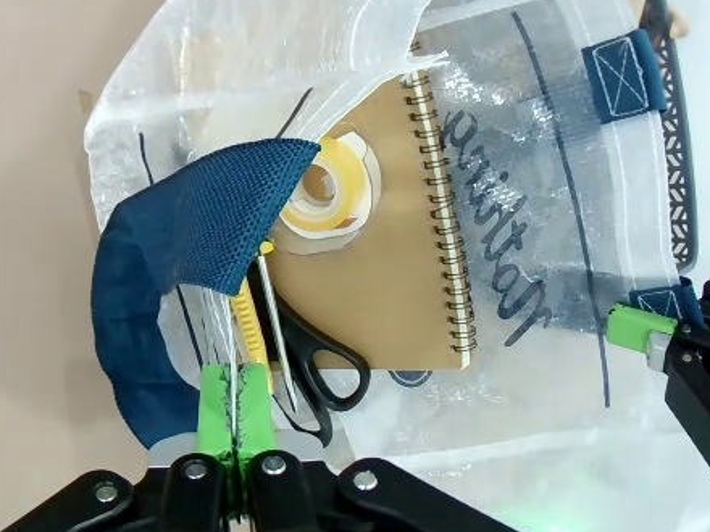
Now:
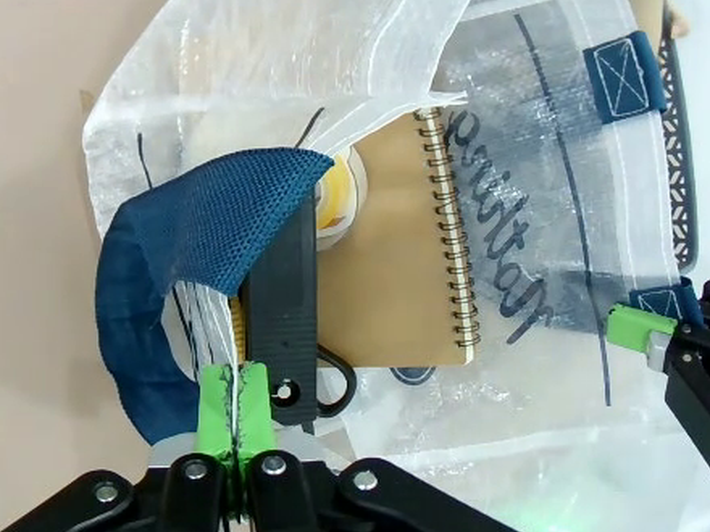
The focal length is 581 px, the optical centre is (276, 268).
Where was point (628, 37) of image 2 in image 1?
[627, 36]
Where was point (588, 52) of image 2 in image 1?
[586, 51]
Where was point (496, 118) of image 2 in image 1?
[493, 118]
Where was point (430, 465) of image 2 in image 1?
[428, 466]
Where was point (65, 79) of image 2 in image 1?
[63, 79]
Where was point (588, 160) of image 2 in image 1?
[587, 160]
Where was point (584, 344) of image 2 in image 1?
[583, 345]
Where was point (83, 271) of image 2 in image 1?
[81, 272]
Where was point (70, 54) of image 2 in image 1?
[68, 54]
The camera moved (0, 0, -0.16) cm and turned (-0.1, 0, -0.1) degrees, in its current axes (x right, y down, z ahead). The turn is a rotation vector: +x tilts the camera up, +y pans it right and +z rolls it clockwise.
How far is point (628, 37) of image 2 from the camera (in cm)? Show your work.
Same point in image 1: (627, 36)
Lens distortion: too large to triangulate
Depth ≈ 17.2 cm
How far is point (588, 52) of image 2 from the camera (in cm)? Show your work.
Same point in image 1: (586, 51)
Lens distortion: too large to triangulate
Depth ≈ 18.5 cm
